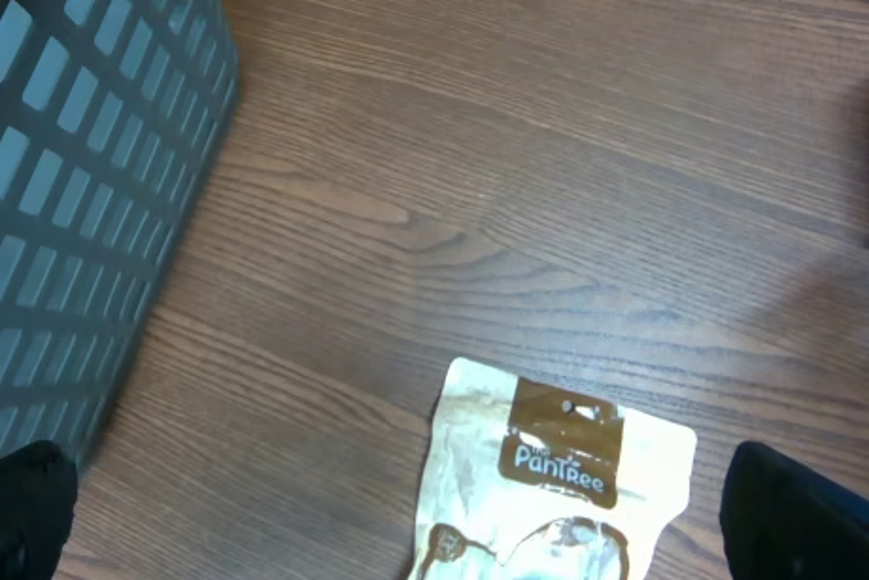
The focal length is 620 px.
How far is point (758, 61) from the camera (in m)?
0.422
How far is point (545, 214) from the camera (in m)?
0.413
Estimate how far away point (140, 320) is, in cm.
38.4
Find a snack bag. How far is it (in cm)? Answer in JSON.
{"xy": [560, 469], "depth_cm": 36.3}
